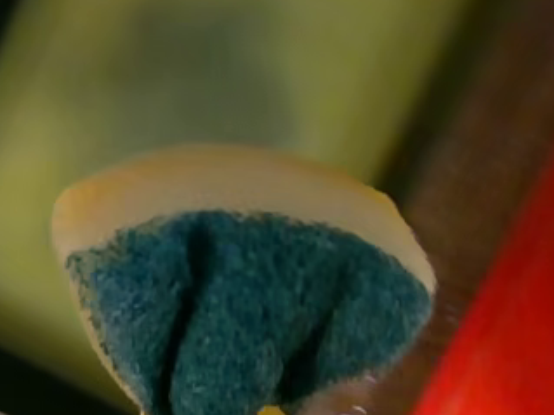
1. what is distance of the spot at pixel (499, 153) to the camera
245 mm.
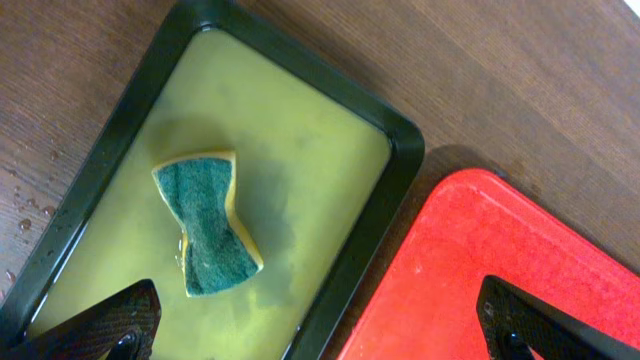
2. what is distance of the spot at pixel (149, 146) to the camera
223 mm.
